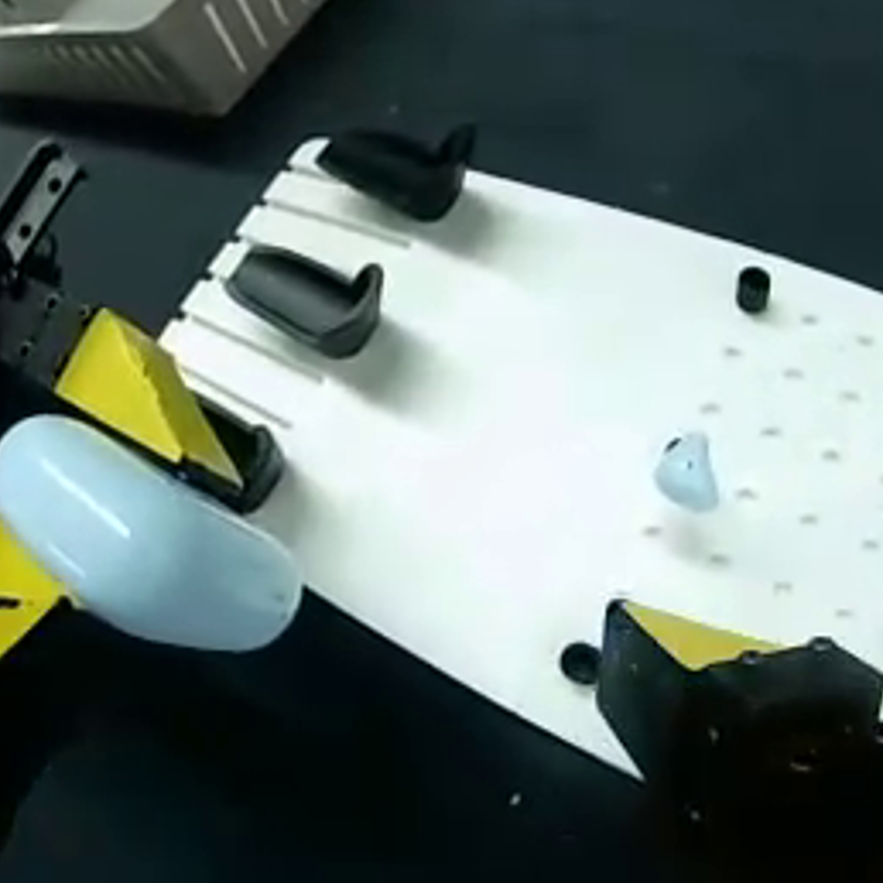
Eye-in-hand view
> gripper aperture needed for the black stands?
about 2.9 cm
